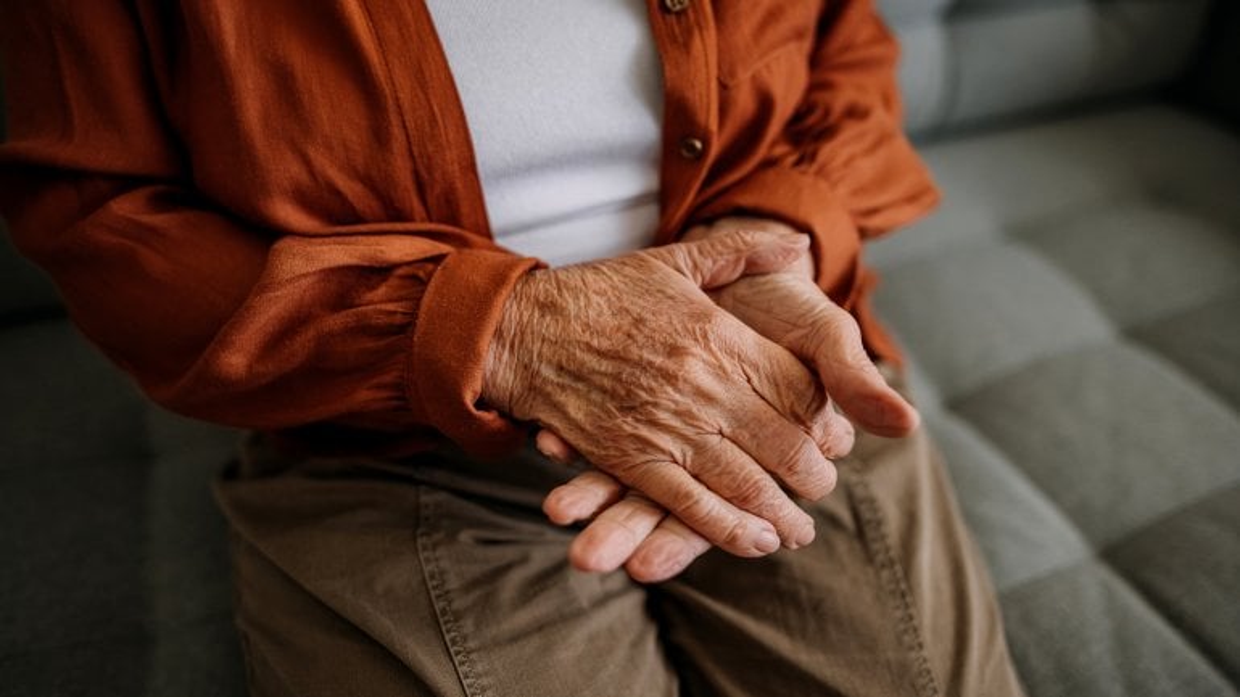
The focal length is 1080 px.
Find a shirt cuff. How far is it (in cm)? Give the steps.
Location: (462, 348)
Edge pixels: (456, 441), (471, 250)
Size in the image = sqrt((471 - 456)**2 + (441 - 250)**2) = 192 px
Physical size ~ 9.5 cm
Distance from the camera = focal length * physical size / size in the image = 1080 * 9.5 / 192 = 53.4 cm
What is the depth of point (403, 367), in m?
0.544
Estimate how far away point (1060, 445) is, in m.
0.746
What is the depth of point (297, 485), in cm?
61.2
